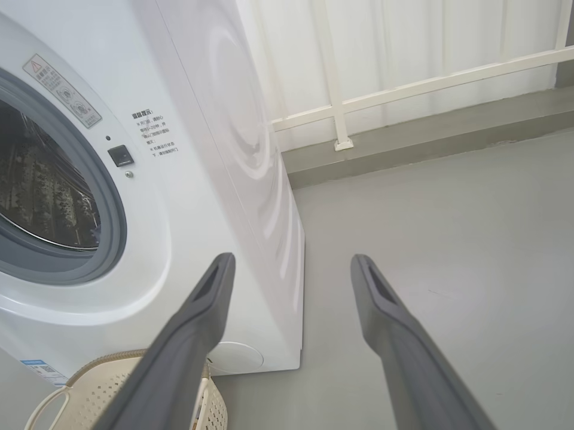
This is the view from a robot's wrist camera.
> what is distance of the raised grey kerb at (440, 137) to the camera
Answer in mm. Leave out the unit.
1083
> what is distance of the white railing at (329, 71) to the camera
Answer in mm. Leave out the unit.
1126
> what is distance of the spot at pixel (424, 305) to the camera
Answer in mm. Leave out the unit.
602
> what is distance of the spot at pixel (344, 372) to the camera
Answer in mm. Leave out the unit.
526
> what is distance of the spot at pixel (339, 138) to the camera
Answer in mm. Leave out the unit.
1234
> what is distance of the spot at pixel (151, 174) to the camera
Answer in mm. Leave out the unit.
333
